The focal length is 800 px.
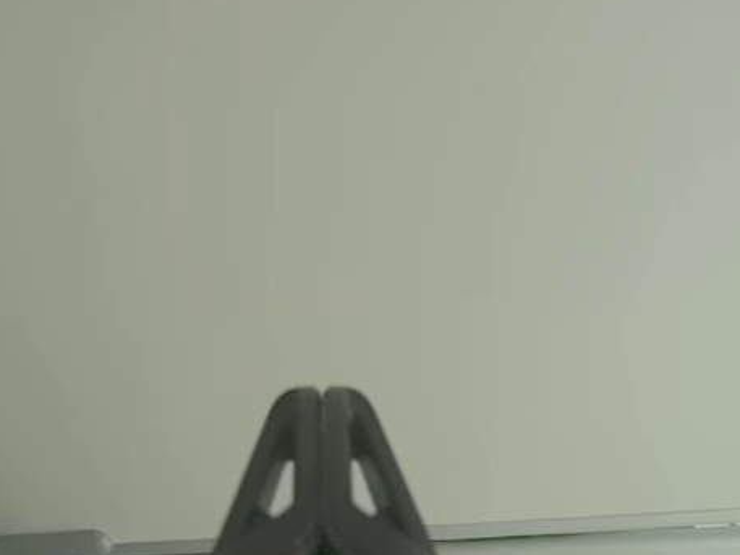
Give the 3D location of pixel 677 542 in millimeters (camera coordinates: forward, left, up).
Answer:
(917, -365, -312)

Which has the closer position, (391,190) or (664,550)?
(391,190)

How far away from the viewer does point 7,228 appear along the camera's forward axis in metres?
0.714

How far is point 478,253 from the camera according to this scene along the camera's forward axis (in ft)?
2.433

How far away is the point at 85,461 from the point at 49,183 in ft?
1.061

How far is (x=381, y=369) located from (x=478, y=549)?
11.26 inches

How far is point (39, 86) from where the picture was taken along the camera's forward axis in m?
0.655

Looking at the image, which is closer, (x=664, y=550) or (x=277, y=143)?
(x=277, y=143)

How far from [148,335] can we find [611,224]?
1.471 ft

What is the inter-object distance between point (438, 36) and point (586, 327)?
0.316m

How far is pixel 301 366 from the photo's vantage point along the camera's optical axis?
2.605 feet

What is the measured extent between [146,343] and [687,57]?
545 millimetres

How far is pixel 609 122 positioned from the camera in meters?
0.688

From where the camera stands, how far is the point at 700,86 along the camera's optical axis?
675 millimetres

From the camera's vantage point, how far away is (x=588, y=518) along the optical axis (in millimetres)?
908

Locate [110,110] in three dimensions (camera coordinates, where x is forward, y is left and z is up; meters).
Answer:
(0.668, 0.213, 0.138)

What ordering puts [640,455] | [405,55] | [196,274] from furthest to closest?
[640,455], [196,274], [405,55]

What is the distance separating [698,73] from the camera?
67.0cm

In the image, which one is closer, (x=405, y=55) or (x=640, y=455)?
(x=405, y=55)

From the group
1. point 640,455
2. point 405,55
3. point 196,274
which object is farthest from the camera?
point 640,455

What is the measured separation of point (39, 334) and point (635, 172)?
22.67 inches

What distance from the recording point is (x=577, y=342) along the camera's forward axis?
2.591 feet

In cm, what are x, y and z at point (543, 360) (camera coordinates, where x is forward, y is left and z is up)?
(80.1, -17.7, -8.3)
